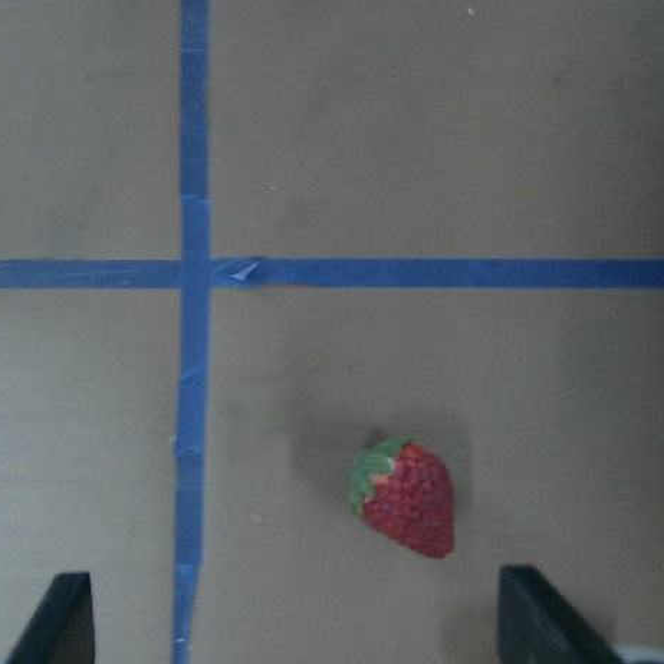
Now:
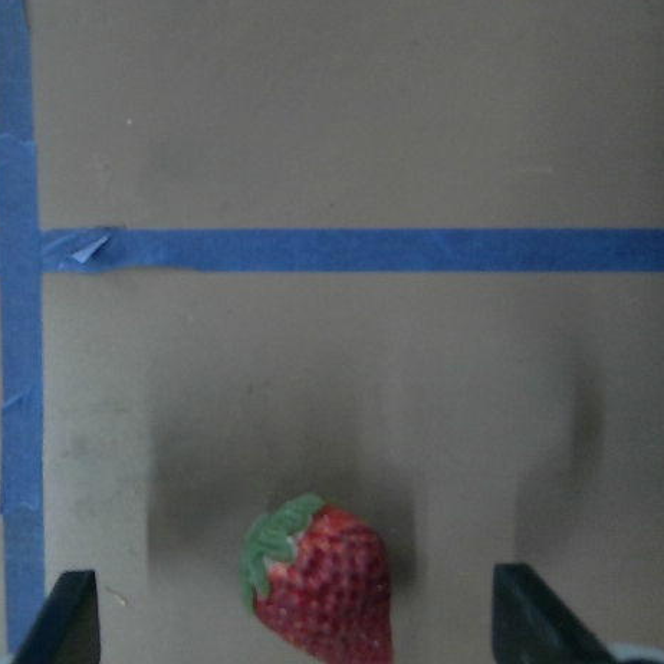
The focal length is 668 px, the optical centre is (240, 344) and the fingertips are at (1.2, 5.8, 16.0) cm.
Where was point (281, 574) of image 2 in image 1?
[383, 481]
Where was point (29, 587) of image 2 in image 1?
[192, 508]
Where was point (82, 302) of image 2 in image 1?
[237, 307]
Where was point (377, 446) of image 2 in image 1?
[439, 405]
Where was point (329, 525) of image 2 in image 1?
[413, 452]
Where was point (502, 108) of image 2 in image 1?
[521, 179]
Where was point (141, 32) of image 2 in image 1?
[282, 129]
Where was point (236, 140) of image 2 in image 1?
[344, 200]
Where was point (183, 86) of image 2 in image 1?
[309, 165]
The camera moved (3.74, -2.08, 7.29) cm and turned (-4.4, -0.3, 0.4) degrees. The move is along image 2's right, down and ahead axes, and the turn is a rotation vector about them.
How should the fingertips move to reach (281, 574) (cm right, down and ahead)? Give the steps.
Same point in image 1: (383, 481)
Lens distortion: small
Corrected for the turn = (383, 481) rotated by (4.4, 0.3, -0.4) degrees = (386, 427)
Shift in y = 427 - 574 = -147 px
Pixels from centre = 427 - 344 = 83 px
Depth = (focal length × move down - pixels from centre × move ahead) / shift = (668 × (-2.08) - 83 × 7.29) / (-147) = (-1389.44 - 605.07) / (-147) = -1994.51 / (-147) = 13.6 cm
Right of the camera = (x - centre x) × depth / focal length = (281 - 240) × 13.6 / 668 = 0.8 cm
Down from the camera = (y - centre y) × depth / focal length = (574 - 344) × 13.6 / 668 = 4.7 cm
From the fingertips = (right, down, depth) - fingertips = (0.8, 4.7, 13.6) - (1.2, 5.8, 16.0) = (-0.4, -1.1, -2.4) cm
Is that point where the fingertips would close? maybe
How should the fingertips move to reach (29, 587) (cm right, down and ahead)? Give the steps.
Same point in image 1: (192, 508)
Lens distortion: small
Corrected for the turn = (192, 508) rotated by (4.4, 0.3, -0.4) degrees = (197, 455)
Shift in x = 197 - 29 = 168 px
Pixels from centre = 197 - 240 = -43 px
Depth = (focal length × move right - pixels from centre × move ahead) / shift = (668 × 3.74 - (-43) × 7.29) / 168 = (2498.32 - (-313.47)) / 168 = 2811.79 / 168 = 16.7 cm
Right of the camera = (x - centre x) × depth / focal length = (29 - 240) × 16.7 / 668 = -5.3 cm
Down from the camera = (y - centre y) × depth / focal length = (587 - 344) × 16.7 / 668 = 6.1 cm
From the fingertips = (right, down, depth) - fingertips = (-5.3, 6.1, 16.7) - (1.2, 5.8, 16.0) = (-6.5, 0.3, 0.7) cm
Is that point where the fingertips would close? no
